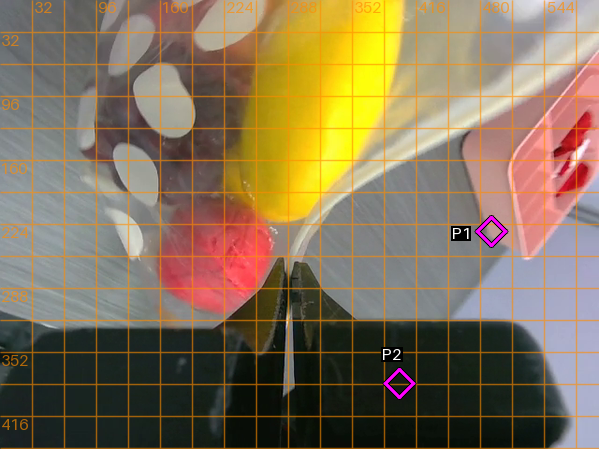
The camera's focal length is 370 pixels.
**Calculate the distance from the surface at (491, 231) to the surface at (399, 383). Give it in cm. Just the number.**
72.7

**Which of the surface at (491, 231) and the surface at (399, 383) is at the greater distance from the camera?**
surface at (491, 231)

